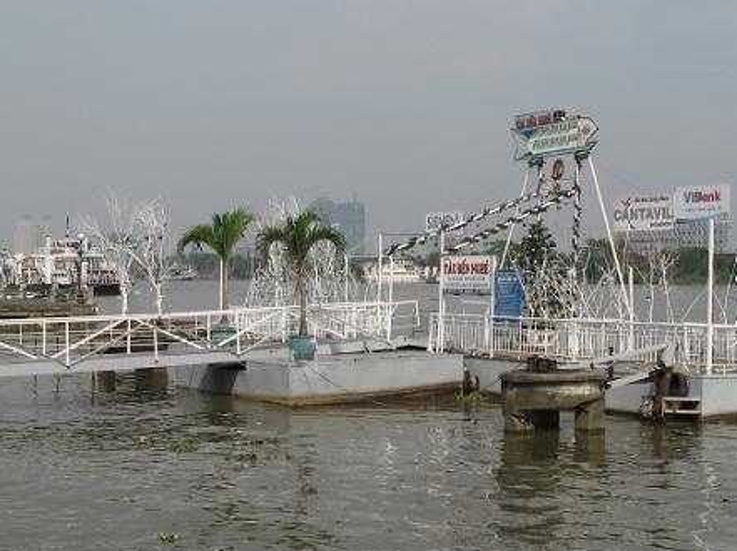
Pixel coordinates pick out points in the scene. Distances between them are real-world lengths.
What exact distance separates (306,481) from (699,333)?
42.3 ft

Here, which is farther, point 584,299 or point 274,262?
point 274,262

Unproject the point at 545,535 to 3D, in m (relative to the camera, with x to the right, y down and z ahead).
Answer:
(2.32, 3.40, 14.57)

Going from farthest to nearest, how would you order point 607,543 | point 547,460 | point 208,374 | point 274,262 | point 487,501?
point 274,262 → point 208,374 → point 547,460 → point 487,501 → point 607,543

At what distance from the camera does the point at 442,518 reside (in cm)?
1556

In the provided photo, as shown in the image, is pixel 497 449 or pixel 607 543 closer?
pixel 607 543

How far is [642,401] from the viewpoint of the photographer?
1006 inches

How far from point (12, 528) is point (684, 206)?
18591 mm

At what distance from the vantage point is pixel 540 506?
16432 millimetres

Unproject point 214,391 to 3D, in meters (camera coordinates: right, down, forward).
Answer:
(-4.06, 3.09, 30.04)

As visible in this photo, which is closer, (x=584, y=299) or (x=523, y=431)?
(x=523, y=431)

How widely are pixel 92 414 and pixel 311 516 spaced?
12876mm

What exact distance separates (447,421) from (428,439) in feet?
9.49

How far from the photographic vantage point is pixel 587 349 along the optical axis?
2985 cm

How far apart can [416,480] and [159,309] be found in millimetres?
25316

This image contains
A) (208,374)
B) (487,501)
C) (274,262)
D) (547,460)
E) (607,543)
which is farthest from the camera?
(274,262)

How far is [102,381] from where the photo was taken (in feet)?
110

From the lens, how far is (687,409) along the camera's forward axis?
2487cm

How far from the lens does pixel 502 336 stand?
31.4 m

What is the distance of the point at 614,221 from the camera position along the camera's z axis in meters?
30.5

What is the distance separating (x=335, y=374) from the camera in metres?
28.1

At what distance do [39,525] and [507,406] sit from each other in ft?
34.3

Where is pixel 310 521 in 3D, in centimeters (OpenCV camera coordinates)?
(-79, 335, 1531)
